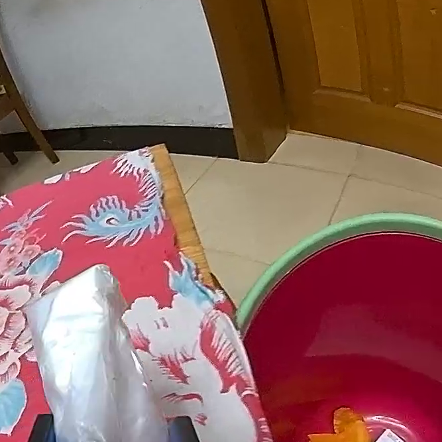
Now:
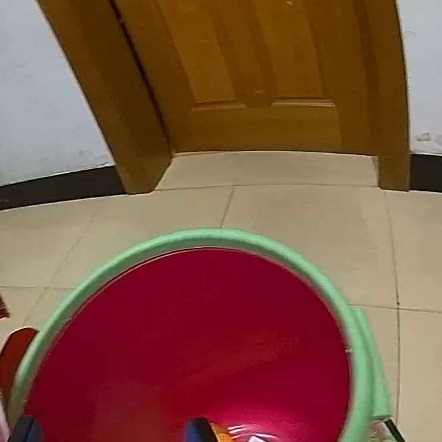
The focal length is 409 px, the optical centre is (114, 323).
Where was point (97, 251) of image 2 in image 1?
[204, 210]
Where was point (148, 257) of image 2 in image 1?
[373, 230]
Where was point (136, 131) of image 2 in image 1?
[261, 99]
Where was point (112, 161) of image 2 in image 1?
[230, 123]
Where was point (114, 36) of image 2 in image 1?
[253, 1]
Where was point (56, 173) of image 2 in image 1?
[169, 124]
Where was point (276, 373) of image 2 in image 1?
[435, 372]
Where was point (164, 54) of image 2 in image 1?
[298, 30]
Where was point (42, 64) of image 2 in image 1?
[177, 13]
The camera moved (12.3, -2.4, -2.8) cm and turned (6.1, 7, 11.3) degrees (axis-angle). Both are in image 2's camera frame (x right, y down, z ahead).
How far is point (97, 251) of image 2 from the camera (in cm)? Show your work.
In image 1: (204, 210)
Lens distortion: too large to triangulate
Estimated depth ≈ 130.5 cm
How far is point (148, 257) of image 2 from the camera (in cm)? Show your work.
In image 1: (373, 230)
Lens distortion: too large to triangulate
Estimated depth ≈ 31.8 cm
